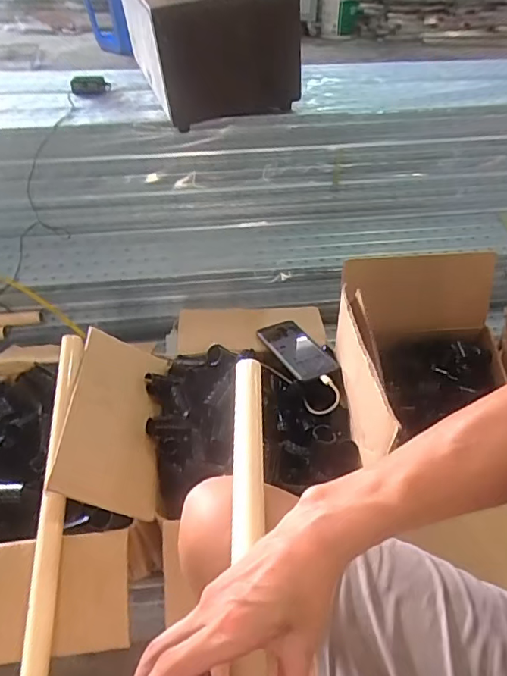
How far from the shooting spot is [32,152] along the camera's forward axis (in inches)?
42.39

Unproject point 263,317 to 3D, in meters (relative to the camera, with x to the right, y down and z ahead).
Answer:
(0.019, -0.037, 0.941)

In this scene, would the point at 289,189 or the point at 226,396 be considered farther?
the point at 289,189

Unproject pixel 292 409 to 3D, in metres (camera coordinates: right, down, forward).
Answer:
(0.063, 0.114, 0.830)

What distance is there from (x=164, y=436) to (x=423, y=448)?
454 mm

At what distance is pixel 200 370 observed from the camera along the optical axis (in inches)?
32.45

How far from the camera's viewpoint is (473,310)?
0.939 metres

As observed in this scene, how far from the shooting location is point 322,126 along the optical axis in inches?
43.62

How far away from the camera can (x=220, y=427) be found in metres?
0.756

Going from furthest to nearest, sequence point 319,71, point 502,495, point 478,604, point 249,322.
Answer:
point 319,71
point 249,322
point 478,604
point 502,495

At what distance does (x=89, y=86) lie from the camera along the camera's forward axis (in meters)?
1.149

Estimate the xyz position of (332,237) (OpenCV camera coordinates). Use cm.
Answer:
(18.3, -23.0, 120.9)

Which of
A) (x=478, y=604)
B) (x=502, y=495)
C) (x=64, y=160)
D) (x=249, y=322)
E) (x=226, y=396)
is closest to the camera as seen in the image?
(x=502, y=495)

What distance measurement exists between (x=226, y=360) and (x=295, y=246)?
1.465 ft

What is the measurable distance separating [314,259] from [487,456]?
853mm

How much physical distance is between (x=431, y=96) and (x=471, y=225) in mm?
304

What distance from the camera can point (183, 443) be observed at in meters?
0.744

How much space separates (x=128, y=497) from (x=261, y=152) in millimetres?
774

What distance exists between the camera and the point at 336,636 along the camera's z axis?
1.280 feet

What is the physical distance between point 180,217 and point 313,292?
339 mm

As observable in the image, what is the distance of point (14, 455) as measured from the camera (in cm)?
77.0

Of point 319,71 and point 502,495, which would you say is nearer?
point 502,495

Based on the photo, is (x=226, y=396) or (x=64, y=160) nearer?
(x=226, y=396)
